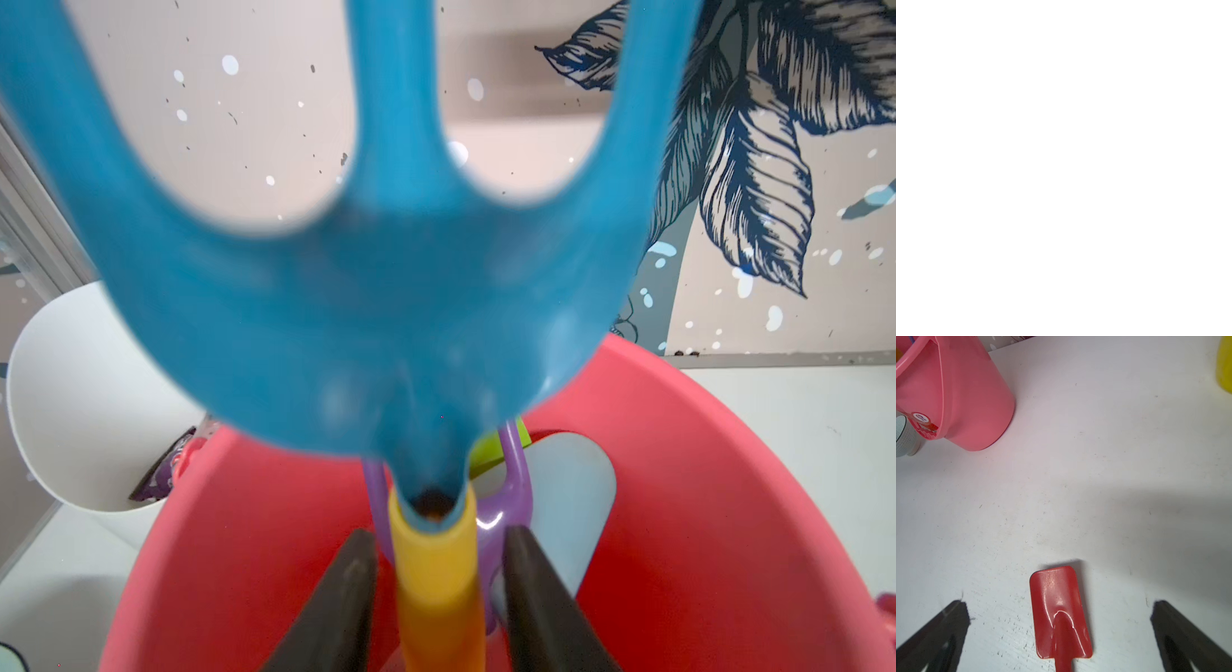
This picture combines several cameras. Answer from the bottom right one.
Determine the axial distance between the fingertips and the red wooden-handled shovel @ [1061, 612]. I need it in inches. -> 3.3 inches along the approach axis.
